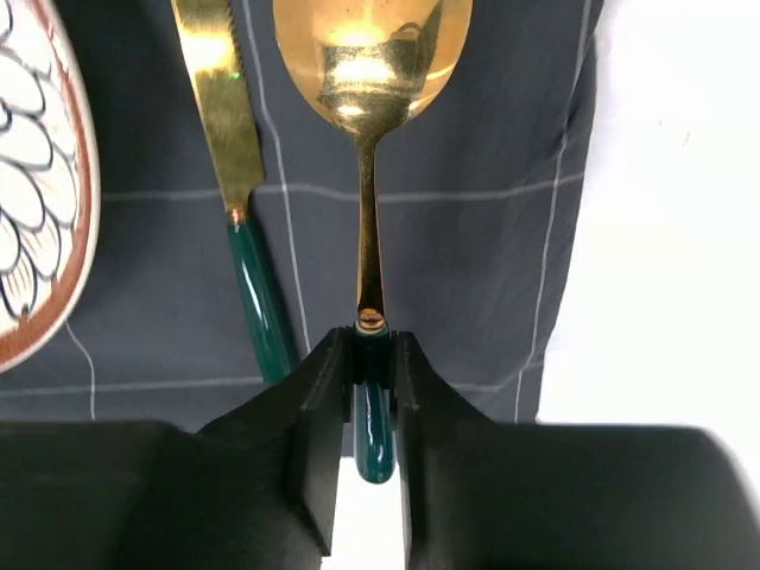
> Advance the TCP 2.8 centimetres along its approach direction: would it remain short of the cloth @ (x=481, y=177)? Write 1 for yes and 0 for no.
1
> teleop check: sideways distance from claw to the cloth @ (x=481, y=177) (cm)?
Right 3.6 centimetres.
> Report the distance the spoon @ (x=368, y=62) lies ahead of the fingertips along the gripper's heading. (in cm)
2.0 centimetres.
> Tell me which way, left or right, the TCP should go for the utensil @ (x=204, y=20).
Left.
